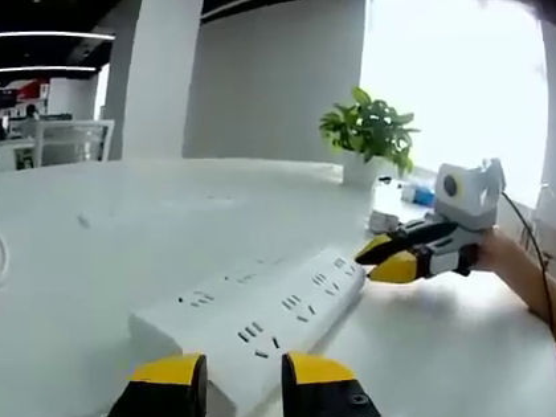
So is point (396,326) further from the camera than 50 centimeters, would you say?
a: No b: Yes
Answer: a
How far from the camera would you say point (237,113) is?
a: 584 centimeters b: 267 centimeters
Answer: b
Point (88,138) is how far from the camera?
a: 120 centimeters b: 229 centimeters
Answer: a
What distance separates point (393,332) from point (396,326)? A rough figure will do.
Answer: 1 centimeter
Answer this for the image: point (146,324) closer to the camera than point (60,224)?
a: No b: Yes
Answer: b
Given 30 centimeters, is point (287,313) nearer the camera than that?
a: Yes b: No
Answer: a
